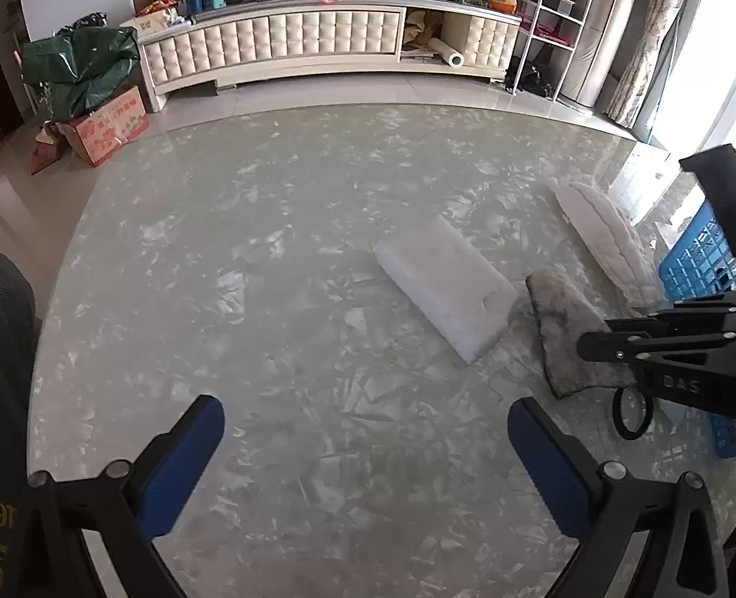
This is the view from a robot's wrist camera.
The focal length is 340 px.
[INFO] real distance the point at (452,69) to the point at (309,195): 144.1 centimetres.
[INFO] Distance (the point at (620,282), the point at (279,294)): 25.7 centimetres.
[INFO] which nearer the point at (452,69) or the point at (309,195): The point at (309,195).
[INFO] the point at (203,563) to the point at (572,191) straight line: 38.7 centimetres.
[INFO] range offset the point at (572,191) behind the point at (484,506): 11.1 centimetres.
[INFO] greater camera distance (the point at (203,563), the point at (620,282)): The point at (620,282).
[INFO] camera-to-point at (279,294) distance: 20.1 centimetres.
